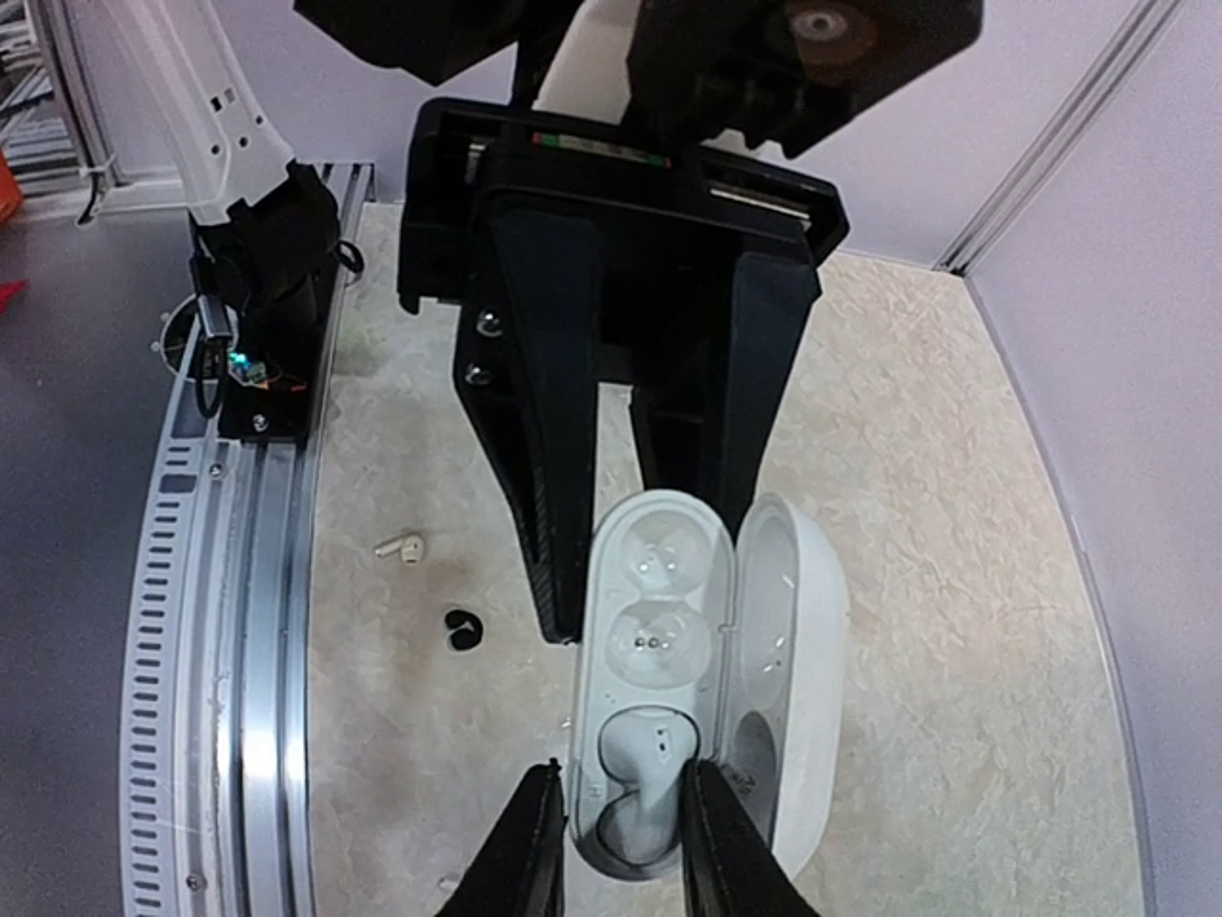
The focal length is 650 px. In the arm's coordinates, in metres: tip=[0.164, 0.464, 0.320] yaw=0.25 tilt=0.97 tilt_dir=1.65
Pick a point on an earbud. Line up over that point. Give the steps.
Earbud: at (646, 744)
Spot straight below the gripper: (621, 792)
Gap right in the picture ~ 0.002 m
Gap up in the picture ~ 0.007 m
Picture right, in the arm's axes = (cos(yaw), sin(yaw)) = (cos(0.25), sin(0.25)) = (0.969, 0.247)
Picture up, in the arm's axes = (-sin(yaw), cos(yaw)) = (-0.247, 0.969)
Move = gap right * picture right + gap up * picture up = 0.002 * (0.969, 0.247) + 0.007 * (-0.247, 0.969) = (0.000, 0.007) m
Target = tip + move = (0.164, 0.464) + (0.000, 0.007) = (0.164, 0.471) m
Length of the move = sqrt(0.000**2 + 0.007**2) = 0.007 m
Lined up before the move (within 0.02 m)? 0.007 < 0.02, so yes
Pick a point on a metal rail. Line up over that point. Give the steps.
Metal rail: at (214, 788)
Spot straight below the gripper: (621, 792)
Gap right in the picture ~ -0.177 m
Gap up in the picture ~ -0.017 m
Picture right, in the arm's axes = (cos(yaw), sin(yaw)) = (cos(0.25), sin(0.25)) = (0.969, 0.247)
Picture up, in the arm's axes = (-sin(yaw), cos(yaw)) = (-0.247, 0.969)
Move = gap right * picture right + gap up * picture up = -0.177 * (0.969, 0.247) + (-0.017) * (-0.247, 0.969) = (-0.167, -0.060) m
Target = tip + move = (0.164, 0.464) + (-0.167, -0.060) = (-0.003, 0.404) m
Length of the move = sqrt((-0.167)**2 + (-0.060)**2) = 0.177 m
Lined up before the move (within 0.02 m)? 0.177 >= 0.02, so no
